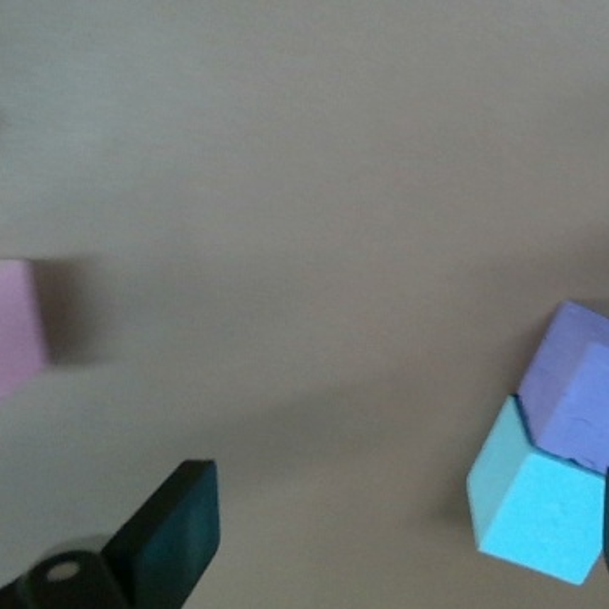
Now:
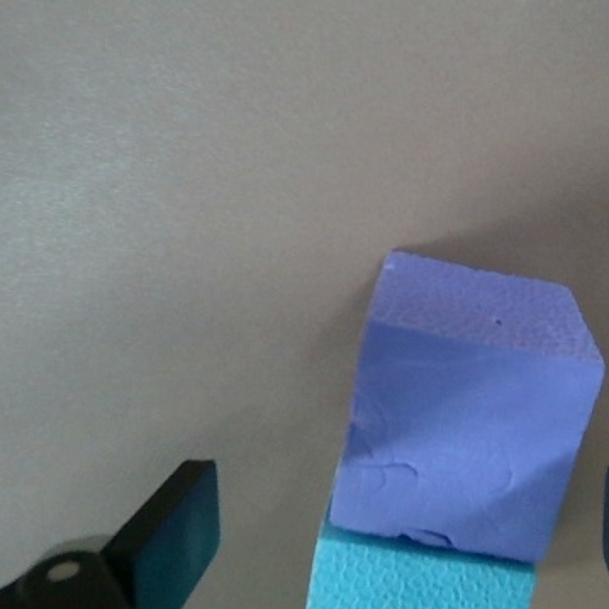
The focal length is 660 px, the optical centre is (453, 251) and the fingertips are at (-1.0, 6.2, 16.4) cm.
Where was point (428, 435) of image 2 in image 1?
[599, 406]
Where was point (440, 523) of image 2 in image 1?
[594, 455]
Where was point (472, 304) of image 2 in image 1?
out of view
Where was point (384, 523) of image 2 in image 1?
[566, 450]
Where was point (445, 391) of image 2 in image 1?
out of view
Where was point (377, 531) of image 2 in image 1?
[560, 454]
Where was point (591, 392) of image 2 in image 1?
out of view
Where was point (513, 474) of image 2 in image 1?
out of view
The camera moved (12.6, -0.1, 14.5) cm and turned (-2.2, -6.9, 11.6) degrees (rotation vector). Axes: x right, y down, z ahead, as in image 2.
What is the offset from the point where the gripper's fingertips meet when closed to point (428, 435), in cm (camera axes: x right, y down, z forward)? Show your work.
In image 1: (599, 406)
Lens distortion: small
With the camera's turn undone = (599, 406) rotated by (2.2, 6.9, -11.6) degrees = (710, 343)
Parallax in x = 710 - 428 = 282 px
Pixels from centre = 710 - 453 = 257 px
Depth = (focal length * move right - pixels from centre * move ahead) / parallax = (660 * 12.6 - 257 * 14.5) / 282 = (8316 - 3726.5) / 282 = 4589.5 / 282 = 16.3 cm
Right of the camera = (x - centre x) * depth / focal length = (428 - 453) * 16.3 / 660 = -0.6 cm
Down from the camera = (y - centre y) * depth / focal length = (435 - 251) * 16.3 / 660 = 4.5 cm
From the fingertips = (right, down, depth) - fingertips = (-0.6, 4.5, 16.3) - (-1.0, 6.2, 16.4) = (0.4, -1.7, -0.1) cm
Would closing now pinch that exact spot? maybe
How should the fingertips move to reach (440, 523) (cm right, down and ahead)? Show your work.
In image 1: (594, 455)
Lens distortion: small
With the camera's turn undone = (594, 455) rotated by (2.2, 6.9, -11.6) degrees = (715, 393)
Parallax in x = 715 - 440 = 275 px
Pixels from centre = 715 - 453 = 262 px
Depth = (focal length * move right - pixels from centre * move ahead) / parallax = (660 * 12.6 - 262 * 14.5) / 275 = (8316 - 3799) / 275 = 4517 / 275 = 16.4 cm
Right of the camera = (x - centre x) * depth / focal length = (440 - 453) * 16.4 / 660 = -0.3 cm
Down from the camera = (y - centre y) * depth / focal length = (523 - 251) * 16.4 / 660 = 6.8 cm
From the fingertips = (right, down, depth) - fingertips = (-0.3, 6.8, 16.4) - (-1.0, 6.2, 16.4) = (0.7, 0.6, 0.0) cm
Would closing now pinch that exact spot? yes
